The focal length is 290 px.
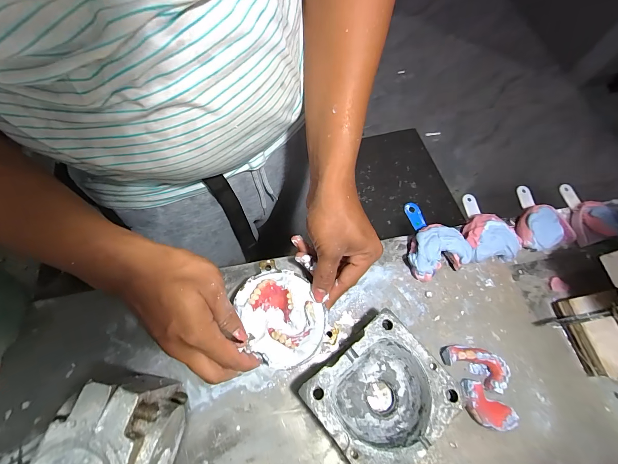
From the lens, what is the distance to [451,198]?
1.419 m

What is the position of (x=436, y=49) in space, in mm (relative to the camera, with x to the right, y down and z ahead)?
(844, -1207, 1925)

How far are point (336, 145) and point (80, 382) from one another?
0.366 meters

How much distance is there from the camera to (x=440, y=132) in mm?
1738

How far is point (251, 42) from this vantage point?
241 millimetres

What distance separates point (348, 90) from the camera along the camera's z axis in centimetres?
29.1

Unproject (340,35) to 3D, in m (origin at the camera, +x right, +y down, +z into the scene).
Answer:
(0.031, -0.189, 0.280)

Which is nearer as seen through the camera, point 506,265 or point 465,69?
point 506,265

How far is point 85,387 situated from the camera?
210 millimetres

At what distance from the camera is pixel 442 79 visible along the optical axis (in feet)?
6.176

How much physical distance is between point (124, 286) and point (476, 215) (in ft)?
1.382

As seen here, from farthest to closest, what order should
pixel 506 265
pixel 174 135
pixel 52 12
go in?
pixel 506 265, pixel 174 135, pixel 52 12

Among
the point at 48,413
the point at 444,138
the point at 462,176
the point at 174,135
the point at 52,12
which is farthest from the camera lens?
the point at 444,138

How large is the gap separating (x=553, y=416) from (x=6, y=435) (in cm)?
56.0

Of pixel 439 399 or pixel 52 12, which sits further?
pixel 439 399

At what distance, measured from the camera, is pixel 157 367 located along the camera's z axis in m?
0.315

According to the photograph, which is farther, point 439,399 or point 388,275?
point 388,275

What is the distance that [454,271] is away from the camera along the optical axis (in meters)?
0.385

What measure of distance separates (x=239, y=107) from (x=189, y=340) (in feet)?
0.691

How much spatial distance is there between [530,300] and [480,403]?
153 millimetres

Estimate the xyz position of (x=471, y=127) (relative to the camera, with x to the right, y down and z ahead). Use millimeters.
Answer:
(985, -629, 1755)

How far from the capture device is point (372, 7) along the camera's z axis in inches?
10.76

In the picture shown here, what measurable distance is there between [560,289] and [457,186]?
121.9cm
